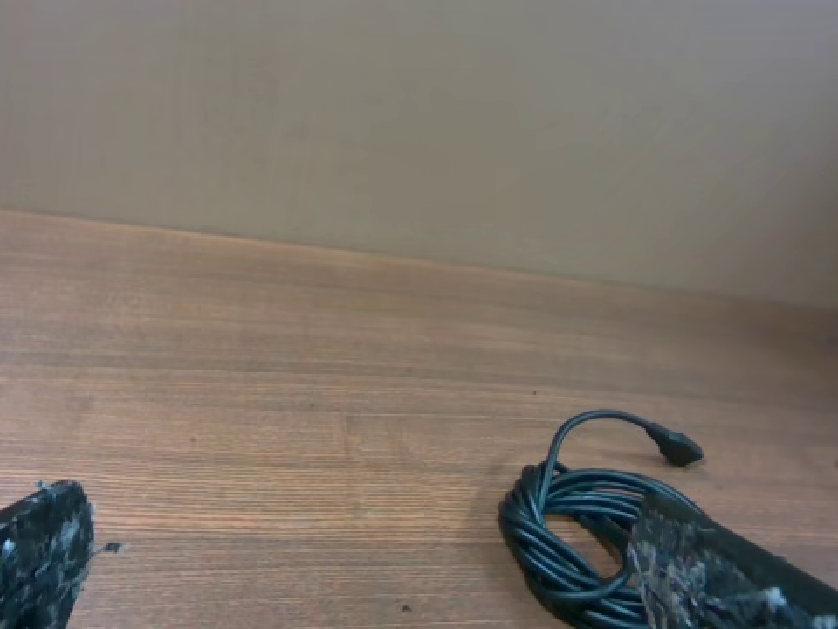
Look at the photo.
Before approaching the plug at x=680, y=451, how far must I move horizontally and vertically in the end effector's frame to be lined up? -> 222 millimeters right, 191 millimeters down
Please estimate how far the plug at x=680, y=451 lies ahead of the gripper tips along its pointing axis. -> 248 millimeters
